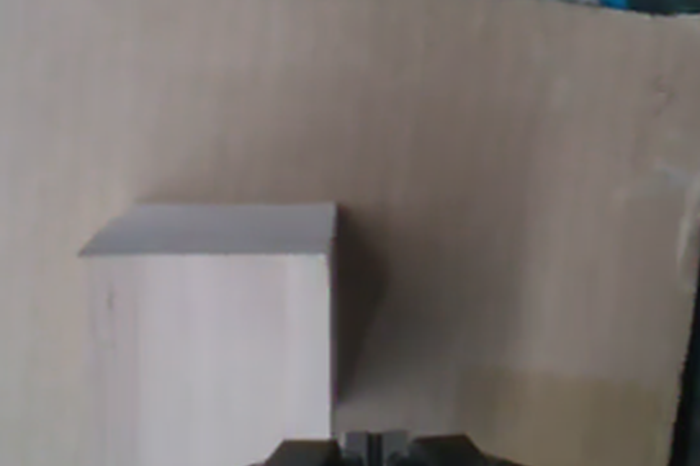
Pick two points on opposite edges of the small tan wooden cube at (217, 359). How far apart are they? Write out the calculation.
Actual size ~ 5.6 cm
Endpoints: (91, 359), (330, 359)
Size in the image = 330 - 91 = 239 px
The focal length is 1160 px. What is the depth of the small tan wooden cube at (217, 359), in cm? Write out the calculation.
Distance = focal length * actual size / size in the image = 1160 * 5.6 / 239 = 27.2 cm
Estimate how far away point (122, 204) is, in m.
0.33
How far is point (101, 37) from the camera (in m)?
0.32
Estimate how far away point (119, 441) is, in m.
0.28
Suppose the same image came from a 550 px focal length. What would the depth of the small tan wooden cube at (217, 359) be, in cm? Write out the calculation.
Distance = focal length * actual size / size in the image = 550 * 5.6 / 239 = 12.9 cm
